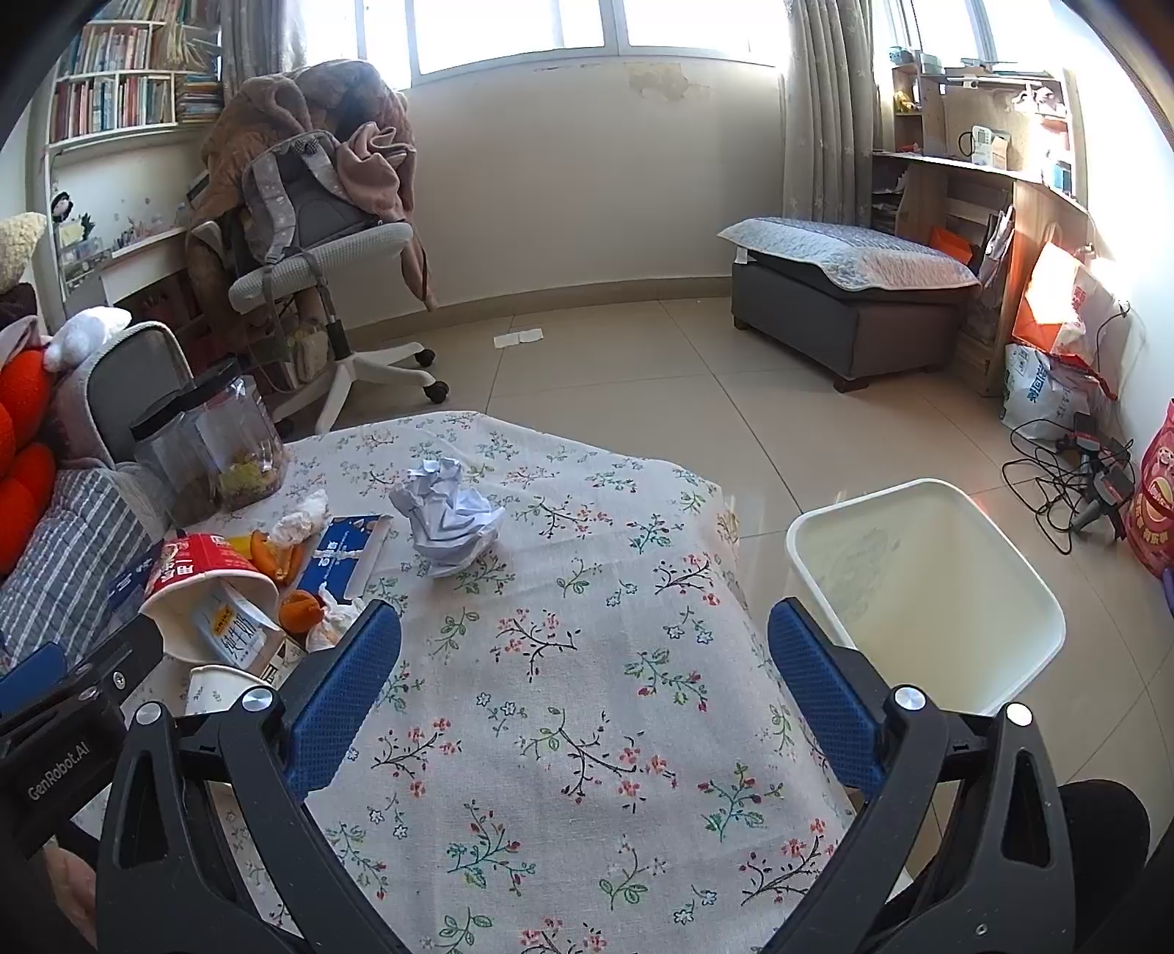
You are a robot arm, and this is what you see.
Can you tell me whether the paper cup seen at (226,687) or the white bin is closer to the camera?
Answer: the paper cup
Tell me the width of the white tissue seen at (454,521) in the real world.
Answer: 7.2cm
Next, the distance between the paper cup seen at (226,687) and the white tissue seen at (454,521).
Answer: 21.3cm
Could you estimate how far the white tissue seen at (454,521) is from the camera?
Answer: 32.9cm
